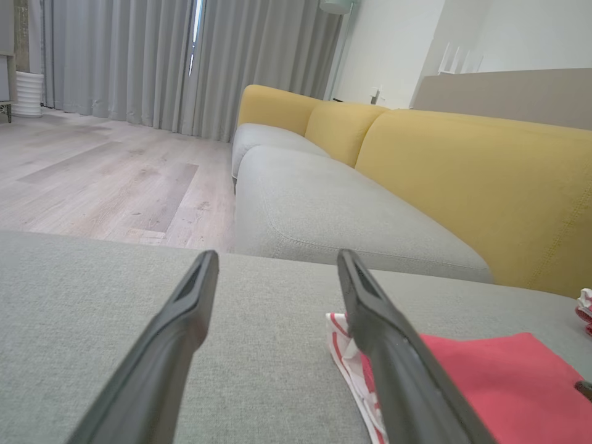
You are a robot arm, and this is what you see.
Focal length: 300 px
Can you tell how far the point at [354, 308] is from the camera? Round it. The point at [354, 308] sits about 8 centimetres away.
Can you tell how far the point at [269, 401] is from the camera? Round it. The point at [269, 401] sits about 19 centimetres away.
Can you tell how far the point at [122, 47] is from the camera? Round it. The point at [122, 47] sits about 299 centimetres away.
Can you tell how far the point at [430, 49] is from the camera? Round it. The point at [430, 49] sits about 173 centimetres away.
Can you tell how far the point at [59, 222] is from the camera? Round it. The point at [59, 222] sits about 102 centimetres away.
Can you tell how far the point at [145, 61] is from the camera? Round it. The point at [145, 61] sits about 307 centimetres away.
